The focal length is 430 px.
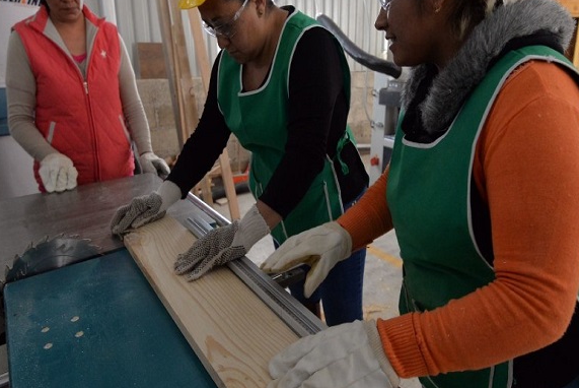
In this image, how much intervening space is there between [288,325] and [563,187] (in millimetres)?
610

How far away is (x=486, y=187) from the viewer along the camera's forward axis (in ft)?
2.30

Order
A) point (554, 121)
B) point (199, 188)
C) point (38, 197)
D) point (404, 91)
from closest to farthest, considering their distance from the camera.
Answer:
point (554, 121)
point (404, 91)
point (38, 197)
point (199, 188)

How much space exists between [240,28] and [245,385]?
1.03 m

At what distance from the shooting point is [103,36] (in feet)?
7.09

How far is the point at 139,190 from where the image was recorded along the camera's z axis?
1.93 meters

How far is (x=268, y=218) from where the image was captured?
51.6 inches

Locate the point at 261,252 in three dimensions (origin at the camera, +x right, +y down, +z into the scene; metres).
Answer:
(-0.24, 0.51, 3.79)

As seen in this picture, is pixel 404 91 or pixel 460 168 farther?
pixel 404 91

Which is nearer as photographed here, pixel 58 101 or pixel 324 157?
pixel 324 157

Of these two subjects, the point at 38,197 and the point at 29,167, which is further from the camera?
the point at 29,167

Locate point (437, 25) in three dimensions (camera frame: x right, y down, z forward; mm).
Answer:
(289, -327, 813)

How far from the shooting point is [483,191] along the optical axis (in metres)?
0.72

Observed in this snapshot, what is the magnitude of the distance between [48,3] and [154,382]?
6.36 ft

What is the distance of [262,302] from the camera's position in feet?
3.41

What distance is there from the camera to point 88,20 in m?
2.15

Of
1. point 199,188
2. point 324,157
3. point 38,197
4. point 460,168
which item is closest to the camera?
point 460,168

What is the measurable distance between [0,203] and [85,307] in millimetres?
1021

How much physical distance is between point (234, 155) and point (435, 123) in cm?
495

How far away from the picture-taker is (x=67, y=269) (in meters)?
1.25

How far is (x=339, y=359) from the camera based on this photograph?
742 mm

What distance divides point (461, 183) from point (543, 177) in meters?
0.16

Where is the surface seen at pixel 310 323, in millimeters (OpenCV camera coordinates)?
(48, 281, 944)
